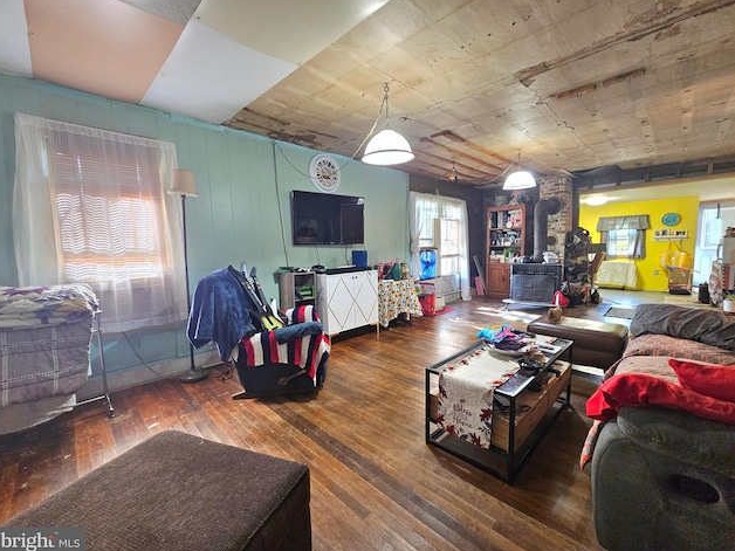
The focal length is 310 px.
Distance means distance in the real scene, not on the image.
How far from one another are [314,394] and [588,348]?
241 centimetres

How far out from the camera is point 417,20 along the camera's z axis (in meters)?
1.81

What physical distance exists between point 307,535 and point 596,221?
396 inches

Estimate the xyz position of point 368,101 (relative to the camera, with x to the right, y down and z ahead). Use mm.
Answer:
(4, -1579, 2795)

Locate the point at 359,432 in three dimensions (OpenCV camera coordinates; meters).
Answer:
(-0.05, 1.06, 2.07)

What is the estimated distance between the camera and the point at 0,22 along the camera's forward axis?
174cm

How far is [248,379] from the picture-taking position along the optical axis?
99.3 inches

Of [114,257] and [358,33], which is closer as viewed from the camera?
[358,33]

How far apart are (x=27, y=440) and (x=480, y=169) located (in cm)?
621

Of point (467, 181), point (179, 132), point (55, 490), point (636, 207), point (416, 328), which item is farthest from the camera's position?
point (636, 207)

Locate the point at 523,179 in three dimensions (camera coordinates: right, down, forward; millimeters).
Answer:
(1989, -1220, 3918)

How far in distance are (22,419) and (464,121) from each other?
14.3ft

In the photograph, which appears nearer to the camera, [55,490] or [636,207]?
[55,490]

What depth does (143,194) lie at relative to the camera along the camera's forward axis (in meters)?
2.77

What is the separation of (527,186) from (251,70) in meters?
3.43

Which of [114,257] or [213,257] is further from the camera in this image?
[213,257]

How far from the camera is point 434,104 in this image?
2898 millimetres

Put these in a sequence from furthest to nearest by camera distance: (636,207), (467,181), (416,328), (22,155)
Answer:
(636,207) → (467,181) → (416,328) → (22,155)

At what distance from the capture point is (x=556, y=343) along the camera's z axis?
2.38 m

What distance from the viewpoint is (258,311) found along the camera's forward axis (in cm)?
277

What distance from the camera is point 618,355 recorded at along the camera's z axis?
8.42 feet

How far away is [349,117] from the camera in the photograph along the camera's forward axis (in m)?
3.14

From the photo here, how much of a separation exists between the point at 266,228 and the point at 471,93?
256cm
